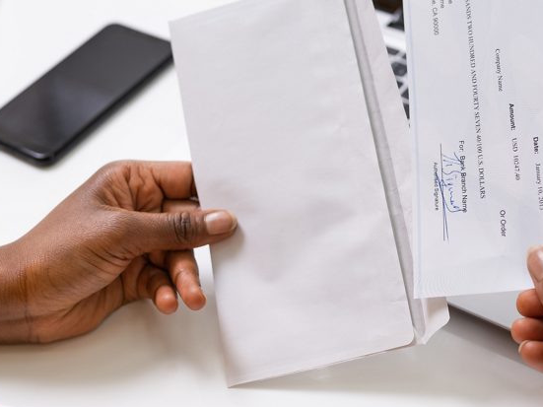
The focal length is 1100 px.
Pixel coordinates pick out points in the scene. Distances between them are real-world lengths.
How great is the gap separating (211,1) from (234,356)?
1.61ft

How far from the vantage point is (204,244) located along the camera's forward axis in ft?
2.57

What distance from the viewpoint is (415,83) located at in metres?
0.70

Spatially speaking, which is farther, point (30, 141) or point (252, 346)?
point (30, 141)

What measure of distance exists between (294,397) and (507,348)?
150 millimetres

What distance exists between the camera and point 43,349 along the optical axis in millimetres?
790

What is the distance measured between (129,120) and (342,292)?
0.33 metres

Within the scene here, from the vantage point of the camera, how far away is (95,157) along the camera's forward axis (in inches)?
37.6

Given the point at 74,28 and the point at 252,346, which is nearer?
the point at 252,346

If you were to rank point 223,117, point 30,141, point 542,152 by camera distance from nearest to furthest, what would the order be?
point 542,152 < point 223,117 < point 30,141

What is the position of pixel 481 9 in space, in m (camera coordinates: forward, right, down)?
(0.67, 0.13, -0.12)

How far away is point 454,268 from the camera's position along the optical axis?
0.70m

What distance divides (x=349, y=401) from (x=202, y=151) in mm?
206

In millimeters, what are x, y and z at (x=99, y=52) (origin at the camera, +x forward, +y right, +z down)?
(1061, -167, -146)

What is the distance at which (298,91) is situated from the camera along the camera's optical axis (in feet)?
2.53

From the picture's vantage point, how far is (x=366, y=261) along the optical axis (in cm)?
75

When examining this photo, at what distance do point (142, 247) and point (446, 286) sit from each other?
0.22 meters

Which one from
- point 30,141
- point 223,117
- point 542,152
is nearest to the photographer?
point 542,152

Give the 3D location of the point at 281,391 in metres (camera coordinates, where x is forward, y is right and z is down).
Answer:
(0.75, 0.01, 0.13)

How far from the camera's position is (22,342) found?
0.79 meters

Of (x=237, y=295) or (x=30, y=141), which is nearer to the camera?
(x=237, y=295)

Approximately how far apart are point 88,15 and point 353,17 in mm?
446

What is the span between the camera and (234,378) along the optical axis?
750mm
